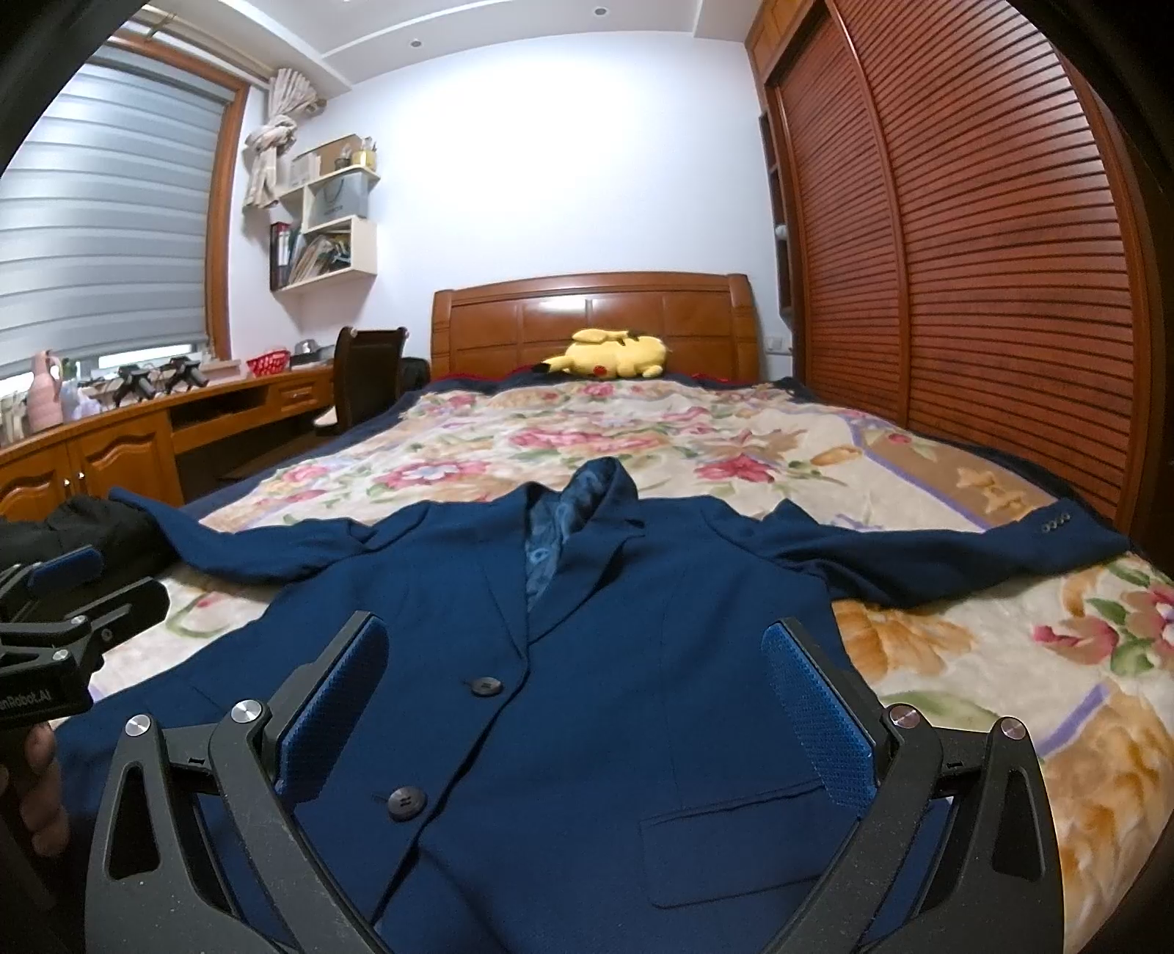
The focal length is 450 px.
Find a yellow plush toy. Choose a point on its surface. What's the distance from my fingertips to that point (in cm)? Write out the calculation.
Where the fingertips would meet: at (577, 612), depth ≈ 12.9 cm
Yellow plush toy: at (601, 352), depth ≈ 167.1 cm
Ahead = object depth − fingertip depth = 167.1 − 12.9 = 154.2 cm
Right of the fingertips ≈ 10.6 cm
Down from the fingertips ≈ -55.0 cm
Total distance = √(ahead² + right² + down²) = √(154.2² + 10.6² + (-55.0)²) = 164.1 cm
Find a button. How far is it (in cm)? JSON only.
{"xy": [409, 800], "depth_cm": 15.0}
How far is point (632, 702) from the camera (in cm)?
22.7
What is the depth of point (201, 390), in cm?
106.9
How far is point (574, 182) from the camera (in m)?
1.75
